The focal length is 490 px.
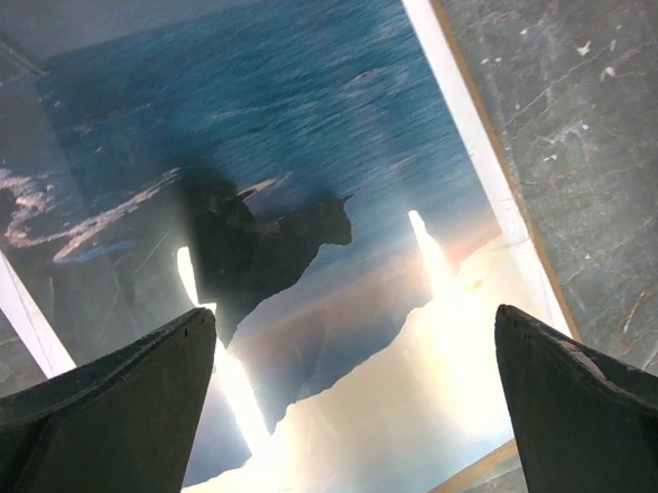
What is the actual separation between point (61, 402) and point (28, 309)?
0.231 metres

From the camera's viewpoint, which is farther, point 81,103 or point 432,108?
point 432,108

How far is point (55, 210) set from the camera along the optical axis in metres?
0.272

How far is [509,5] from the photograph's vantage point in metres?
0.306

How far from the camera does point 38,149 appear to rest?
0.268 meters

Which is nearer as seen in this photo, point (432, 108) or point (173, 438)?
point (173, 438)

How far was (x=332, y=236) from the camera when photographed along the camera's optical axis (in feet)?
0.973

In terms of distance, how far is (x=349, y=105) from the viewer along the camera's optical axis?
29.2 cm

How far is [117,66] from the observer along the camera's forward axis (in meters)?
0.271

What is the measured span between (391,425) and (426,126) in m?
0.194

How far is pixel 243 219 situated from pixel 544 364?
0.212 meters

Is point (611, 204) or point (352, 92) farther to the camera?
point (611, 204)

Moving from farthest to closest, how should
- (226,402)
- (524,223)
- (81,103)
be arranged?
1. (524,223)
2. (226,402)
3. (81,103)

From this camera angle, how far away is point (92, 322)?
28.0 cm

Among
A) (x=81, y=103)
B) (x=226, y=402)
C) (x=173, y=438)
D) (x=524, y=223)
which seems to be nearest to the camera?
(x=173, y=438)

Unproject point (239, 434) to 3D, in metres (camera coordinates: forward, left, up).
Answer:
(0.298, 0.054, -0.115)

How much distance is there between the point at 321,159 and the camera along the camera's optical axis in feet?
0.957

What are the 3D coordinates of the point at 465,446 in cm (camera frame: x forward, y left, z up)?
(32.3, -9.4, -13.7)

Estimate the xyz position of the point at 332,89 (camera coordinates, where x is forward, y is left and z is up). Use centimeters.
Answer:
(29.0, -0.2, 9.4)

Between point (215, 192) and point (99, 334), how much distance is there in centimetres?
10.4

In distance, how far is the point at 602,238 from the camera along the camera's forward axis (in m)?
0.331

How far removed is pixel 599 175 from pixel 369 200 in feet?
0.549

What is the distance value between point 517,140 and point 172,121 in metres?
0.216
